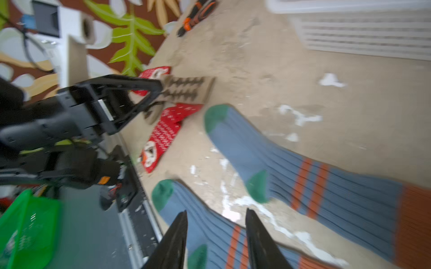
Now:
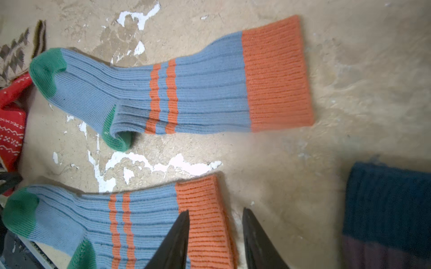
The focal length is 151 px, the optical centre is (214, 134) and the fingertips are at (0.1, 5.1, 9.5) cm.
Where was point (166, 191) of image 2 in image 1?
[290, 255]
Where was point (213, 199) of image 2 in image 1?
out of view
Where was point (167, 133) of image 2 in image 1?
[306, 215]
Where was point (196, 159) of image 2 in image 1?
[321, 246]
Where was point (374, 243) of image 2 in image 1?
out of view
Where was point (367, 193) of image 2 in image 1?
out of view
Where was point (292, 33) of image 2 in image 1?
out of view
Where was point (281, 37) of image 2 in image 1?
out of view
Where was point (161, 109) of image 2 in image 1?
[304, 194]
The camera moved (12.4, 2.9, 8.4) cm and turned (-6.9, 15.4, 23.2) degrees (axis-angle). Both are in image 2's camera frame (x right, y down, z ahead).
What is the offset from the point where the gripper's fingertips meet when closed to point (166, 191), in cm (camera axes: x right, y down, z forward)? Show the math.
In image 1: (290, 255)
Lens distortion: small
With the camera's turn undone = (290, 255) rotated by (6.9, -15.4, -23.2) degrees = (272, 192)
Disparity in x = 272 - 166 = 106 px
Pixels from centre = 272 - 214 = 58 px
Depth = (focal length * move right - pixels from centre * move ahead) / disparity = (151 * 12.4 - 58 * 8.4) / 106 = (1872.4 - 487.2) / 106 = 1385.2 / 106 = 13.1 cm
Right of the camera ≈ -4.1 cm
Down from the camera ≈ 4.6 cm
From the fingertips = (right, down, depth) - fingertips = (-4.1, 4.6, 13.1) - (0.1, 5.1, 9.5) = (-4.2, -0.5, 3.6) cm
Between the fingers? no
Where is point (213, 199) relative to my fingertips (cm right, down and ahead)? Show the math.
In image 1: out of view, so can't triangulate
Depth by eye ≈ 12.0 cm
Right of the camera ≈ 0.0 cm
Down from the camera ≈ 4.9 cm
From the fingertips = (right, down, depth) - fingertips = (0.0, 4.9, 12.0) - (0.1, 5.1, 9.5) = (-0.1, -0.2, 2.5) cm
Between the fingers? no
